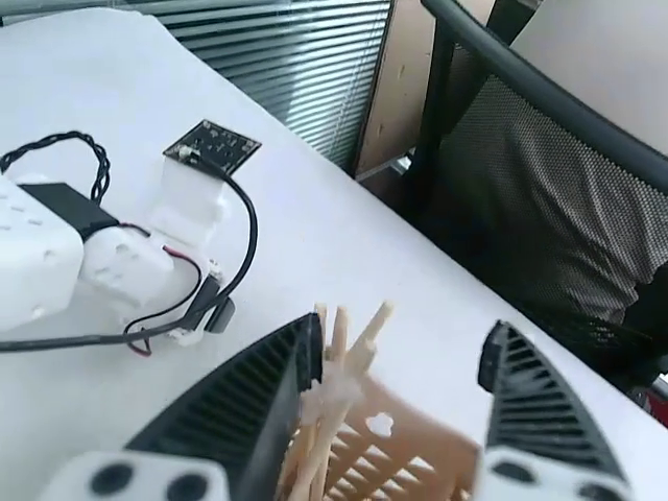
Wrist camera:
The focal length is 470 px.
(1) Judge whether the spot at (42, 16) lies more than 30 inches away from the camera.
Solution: No.
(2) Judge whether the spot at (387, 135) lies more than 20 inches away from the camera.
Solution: Yes.
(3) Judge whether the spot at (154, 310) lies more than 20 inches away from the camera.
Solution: No.
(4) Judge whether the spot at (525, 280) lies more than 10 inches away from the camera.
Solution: Yes.
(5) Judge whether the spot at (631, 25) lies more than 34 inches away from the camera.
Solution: No.
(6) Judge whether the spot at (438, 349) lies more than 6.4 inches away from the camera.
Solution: Yes.
